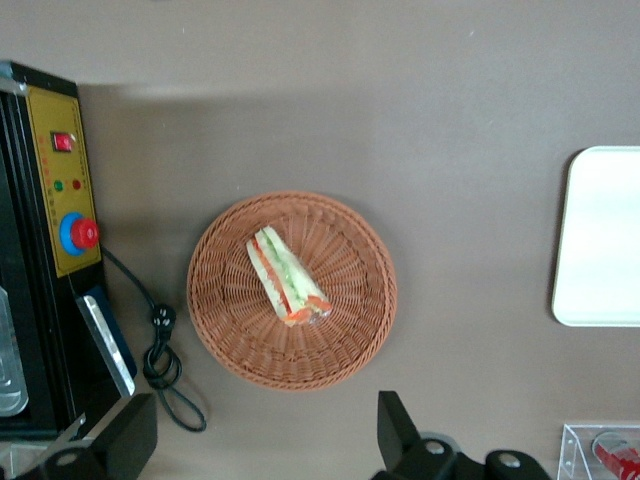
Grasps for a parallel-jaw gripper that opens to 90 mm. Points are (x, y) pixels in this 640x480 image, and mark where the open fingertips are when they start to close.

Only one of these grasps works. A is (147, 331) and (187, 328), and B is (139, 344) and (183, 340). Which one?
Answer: A

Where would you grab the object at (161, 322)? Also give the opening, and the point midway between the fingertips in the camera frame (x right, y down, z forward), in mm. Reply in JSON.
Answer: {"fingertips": [[146, 338], [179, 343]], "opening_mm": 53, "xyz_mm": [-253, 152, 612]}

